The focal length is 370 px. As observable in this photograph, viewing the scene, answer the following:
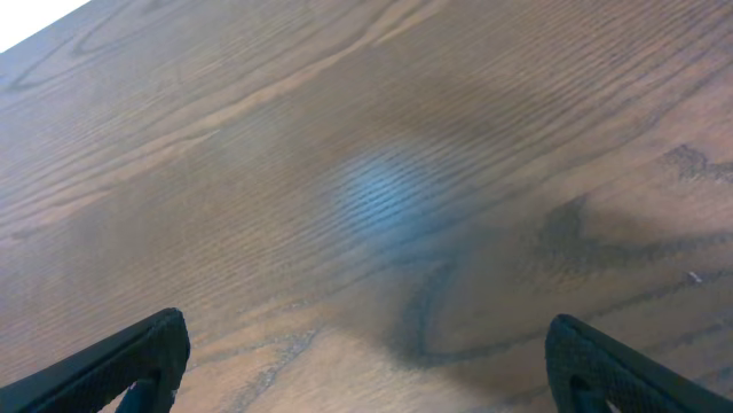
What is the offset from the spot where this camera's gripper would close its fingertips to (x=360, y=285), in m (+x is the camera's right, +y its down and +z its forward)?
(-0.001, 0.010, 0.112)

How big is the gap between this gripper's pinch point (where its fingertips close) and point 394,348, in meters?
0.101

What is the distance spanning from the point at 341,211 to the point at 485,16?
176mm

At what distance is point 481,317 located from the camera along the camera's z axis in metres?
0.182

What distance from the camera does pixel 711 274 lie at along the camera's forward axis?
0.161 metres

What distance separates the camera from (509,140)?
21.9 centimetres

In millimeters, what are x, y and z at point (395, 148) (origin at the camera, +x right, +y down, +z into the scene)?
(21, -36, 240)

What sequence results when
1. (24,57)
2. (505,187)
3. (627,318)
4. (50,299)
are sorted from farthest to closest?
(24,57) → (50,299) → (505,187) → (627,318)

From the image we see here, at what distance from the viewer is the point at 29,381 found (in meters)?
0.059

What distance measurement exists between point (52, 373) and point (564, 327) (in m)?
0.103

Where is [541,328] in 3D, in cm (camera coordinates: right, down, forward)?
(8.3, 5.7, 17.2)

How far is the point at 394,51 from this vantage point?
0.278 m

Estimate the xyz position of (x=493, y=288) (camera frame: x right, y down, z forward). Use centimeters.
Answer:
(6.5, 4.2, 18.6)

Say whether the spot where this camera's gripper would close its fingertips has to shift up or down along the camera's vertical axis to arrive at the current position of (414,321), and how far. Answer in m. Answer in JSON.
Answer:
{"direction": "down", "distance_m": 0.025}

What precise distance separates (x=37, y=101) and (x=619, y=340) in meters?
0.561

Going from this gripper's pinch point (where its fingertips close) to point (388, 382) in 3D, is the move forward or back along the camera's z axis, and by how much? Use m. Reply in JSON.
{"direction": "forward", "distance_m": 0.087}

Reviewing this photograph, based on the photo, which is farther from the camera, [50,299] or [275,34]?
[275,34]

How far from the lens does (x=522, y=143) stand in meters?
0.215

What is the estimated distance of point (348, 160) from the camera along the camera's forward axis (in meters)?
0.247

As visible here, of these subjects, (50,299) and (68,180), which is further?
(68,180)

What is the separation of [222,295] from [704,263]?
0.250m

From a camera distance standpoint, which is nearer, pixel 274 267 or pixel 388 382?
pixel 388 382

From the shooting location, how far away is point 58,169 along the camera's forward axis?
341 mm

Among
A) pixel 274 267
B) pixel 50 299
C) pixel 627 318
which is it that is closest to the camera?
pixel 627 318

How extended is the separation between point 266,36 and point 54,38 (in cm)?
33.4

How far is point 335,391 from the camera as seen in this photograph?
187mm

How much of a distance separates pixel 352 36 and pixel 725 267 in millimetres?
272
